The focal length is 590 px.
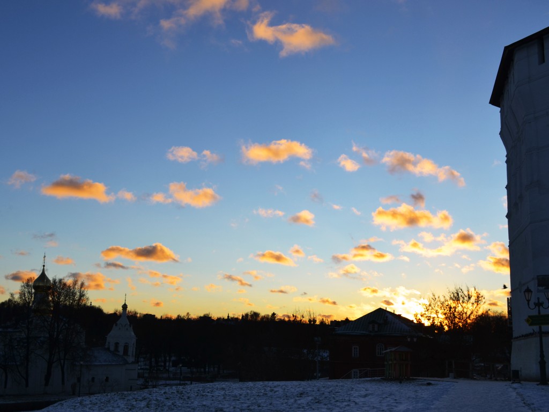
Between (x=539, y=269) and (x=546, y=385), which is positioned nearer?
(x=546, y=385)

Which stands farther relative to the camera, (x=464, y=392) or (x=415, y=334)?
(x=415, y=334)

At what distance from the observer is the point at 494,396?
2353 cm

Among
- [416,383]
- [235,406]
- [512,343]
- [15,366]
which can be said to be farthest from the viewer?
[15,366]

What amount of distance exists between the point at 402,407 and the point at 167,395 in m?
13.0

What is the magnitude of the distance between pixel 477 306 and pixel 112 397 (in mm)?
44533

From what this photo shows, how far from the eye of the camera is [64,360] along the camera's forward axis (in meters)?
75.6

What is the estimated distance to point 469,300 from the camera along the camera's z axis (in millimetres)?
63469

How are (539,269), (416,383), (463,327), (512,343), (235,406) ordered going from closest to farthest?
(235,406) < (416,383) < (539,269) < (512,343) < (463,327)

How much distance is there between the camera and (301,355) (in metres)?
74.4

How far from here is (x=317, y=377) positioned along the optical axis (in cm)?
5869

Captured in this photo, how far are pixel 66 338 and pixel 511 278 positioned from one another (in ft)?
182

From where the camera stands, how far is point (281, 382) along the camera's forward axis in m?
34.2

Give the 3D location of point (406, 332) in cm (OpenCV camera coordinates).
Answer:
(1648, 1575, 7306)

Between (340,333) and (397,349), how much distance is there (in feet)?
135

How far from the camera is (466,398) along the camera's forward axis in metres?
23.0

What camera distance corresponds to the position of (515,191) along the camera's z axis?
4262 cm

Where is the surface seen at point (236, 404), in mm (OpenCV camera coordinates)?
(-1551, 8149, 24031)

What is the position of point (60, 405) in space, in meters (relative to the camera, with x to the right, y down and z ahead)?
(-10.68, 9.96, 29.28)

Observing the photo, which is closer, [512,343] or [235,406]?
[235,406]

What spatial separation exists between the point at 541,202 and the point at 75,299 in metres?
61.8

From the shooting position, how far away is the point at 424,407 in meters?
21.0

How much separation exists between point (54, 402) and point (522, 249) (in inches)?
1875
